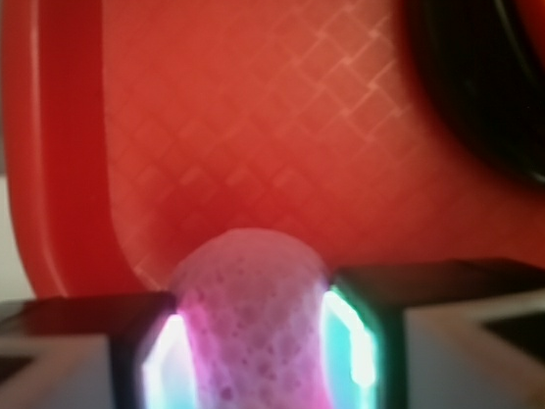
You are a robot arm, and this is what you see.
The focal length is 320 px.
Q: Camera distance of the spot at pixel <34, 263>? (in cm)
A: 6.5 centimeters
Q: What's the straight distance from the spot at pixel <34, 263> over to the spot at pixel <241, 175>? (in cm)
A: 5.0 centimeters
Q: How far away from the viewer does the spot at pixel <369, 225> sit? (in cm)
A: 8.0 centimeters
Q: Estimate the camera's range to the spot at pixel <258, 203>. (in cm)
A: 8.1 centimeters
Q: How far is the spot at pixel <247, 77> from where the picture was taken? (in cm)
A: 7.5 centimeters
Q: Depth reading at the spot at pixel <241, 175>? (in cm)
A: 8.0 centimeters
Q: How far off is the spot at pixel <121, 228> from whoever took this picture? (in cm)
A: 8.3 centimeters
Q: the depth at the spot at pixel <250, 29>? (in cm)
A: 7.4 centimeters
